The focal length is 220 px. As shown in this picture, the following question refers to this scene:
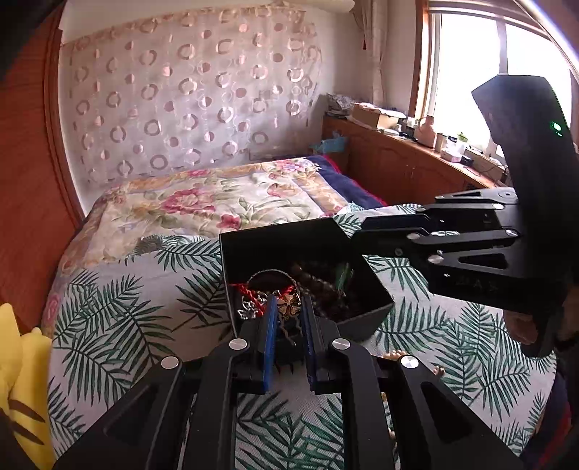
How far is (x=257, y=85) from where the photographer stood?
1521 millimetres

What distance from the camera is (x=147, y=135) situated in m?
1.402

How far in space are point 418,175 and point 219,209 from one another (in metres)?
1.217

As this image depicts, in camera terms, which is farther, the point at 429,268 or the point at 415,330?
the point at 415,330

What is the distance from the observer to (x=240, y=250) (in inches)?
8.97

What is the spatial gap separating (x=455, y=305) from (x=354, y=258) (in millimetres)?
165

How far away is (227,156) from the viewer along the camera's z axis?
184.6 centimetres

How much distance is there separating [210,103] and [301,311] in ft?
6.398

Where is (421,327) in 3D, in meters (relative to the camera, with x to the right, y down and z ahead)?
(0.145, 0.089, 0.201)

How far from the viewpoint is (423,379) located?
54mm

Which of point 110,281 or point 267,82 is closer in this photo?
point 110,281

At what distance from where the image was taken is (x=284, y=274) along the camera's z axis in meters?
0.226

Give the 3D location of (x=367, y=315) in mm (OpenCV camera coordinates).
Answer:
(59, 53, 155)

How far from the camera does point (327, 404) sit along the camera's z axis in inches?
5.82

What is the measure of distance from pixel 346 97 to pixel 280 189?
144.9 cm

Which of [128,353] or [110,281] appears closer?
[128,353]

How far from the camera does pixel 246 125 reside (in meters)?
1.735

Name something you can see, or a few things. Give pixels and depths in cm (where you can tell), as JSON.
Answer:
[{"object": "flower-headed hairpin", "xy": [287, 305]}, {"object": "black open box", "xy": [364, 318], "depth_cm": 15.6}, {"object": "wooden cabinet", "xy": [408, 170], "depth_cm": 127.9}, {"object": "floral quilt", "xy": [224, 202], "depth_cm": 94.5}]
